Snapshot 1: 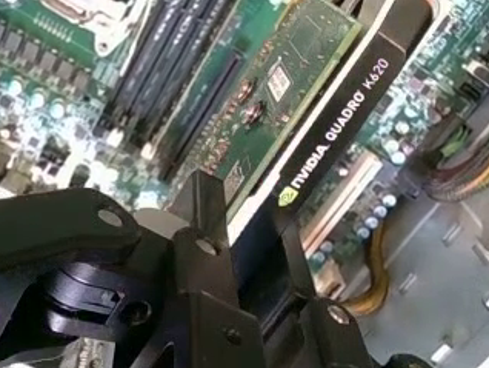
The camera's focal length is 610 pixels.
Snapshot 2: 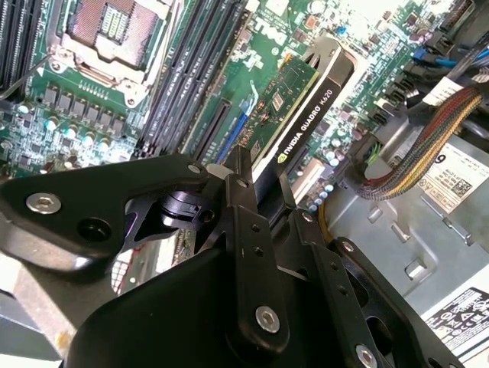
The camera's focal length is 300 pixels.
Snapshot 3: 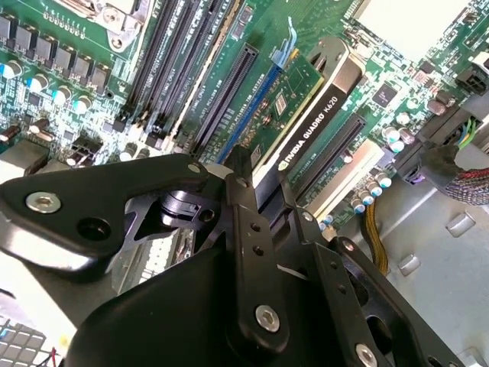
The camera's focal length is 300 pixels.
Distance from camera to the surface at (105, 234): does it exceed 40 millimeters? yes
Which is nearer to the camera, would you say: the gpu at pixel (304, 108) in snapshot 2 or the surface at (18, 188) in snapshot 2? the surface at (18, 188) in snapshot 2
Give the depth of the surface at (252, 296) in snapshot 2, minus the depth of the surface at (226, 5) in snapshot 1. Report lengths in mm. -274 millimeters
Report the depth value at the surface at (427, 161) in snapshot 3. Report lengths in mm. 155 millimeters
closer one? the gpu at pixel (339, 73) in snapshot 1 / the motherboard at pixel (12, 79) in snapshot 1 the gpu
